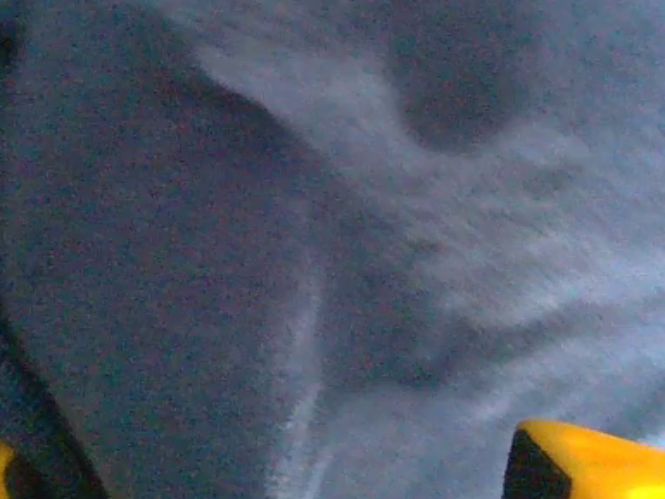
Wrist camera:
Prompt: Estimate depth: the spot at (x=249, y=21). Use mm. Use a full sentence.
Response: The distance between the lens and the spot at (x=249, y=21) is 75 mm.

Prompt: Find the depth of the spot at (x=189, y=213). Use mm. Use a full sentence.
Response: In this image, the depth of the spot at (x=189, y=213) is roughly 76 mm.

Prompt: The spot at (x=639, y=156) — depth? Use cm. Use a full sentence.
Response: Relative to the camera, the spot at (x=639, y=156) sits at a depth of 11.5 cm.

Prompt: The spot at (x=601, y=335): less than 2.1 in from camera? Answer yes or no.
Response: no

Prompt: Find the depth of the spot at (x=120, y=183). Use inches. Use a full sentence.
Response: From where the picture was taken, the spot at (x=120, y=183) is about 2.9 in away.

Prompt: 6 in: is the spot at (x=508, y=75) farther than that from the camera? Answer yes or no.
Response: no

